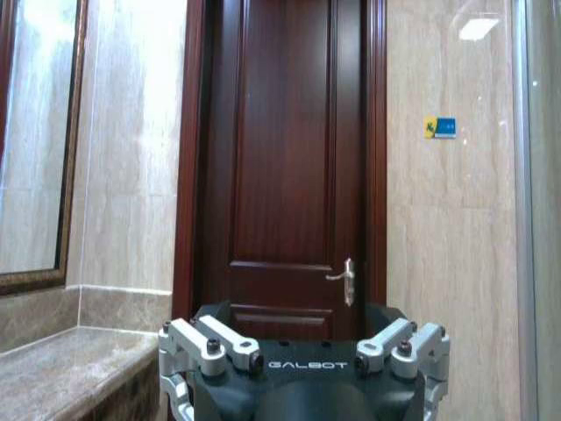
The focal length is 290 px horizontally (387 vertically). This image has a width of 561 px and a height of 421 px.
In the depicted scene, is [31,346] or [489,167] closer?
[31,346]

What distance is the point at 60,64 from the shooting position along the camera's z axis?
1.096 m

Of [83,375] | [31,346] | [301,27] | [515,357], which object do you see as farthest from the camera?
[301,27]

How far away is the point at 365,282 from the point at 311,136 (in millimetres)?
508

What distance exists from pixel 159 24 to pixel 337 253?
1040 millimetres

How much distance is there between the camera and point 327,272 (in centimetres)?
118.3

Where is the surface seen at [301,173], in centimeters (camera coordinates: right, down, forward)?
(7.7, -13.2, 122.0)

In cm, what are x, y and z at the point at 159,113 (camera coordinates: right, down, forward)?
(-51.2, -31.3, 117.5)

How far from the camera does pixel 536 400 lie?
3.210 feet

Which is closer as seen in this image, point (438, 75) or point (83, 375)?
point (83, 375)

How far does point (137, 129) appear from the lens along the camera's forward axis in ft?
3.850

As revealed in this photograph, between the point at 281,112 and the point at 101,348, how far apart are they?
0.941 m

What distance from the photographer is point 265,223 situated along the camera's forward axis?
1.210m

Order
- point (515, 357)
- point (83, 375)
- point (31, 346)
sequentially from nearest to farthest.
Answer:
point (83, 375) < point (31, 346) < point (515, 357)

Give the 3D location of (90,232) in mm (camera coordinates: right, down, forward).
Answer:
(-780, 55, 1146)

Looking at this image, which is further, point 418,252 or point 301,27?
point 301,27

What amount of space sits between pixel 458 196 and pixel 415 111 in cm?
29.8

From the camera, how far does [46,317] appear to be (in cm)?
94.0

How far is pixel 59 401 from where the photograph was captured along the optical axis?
0.644 m

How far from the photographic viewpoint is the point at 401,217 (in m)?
1.097

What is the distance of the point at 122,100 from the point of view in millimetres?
1183

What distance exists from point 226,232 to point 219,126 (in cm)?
34.8

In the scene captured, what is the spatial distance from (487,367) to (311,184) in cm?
83.6
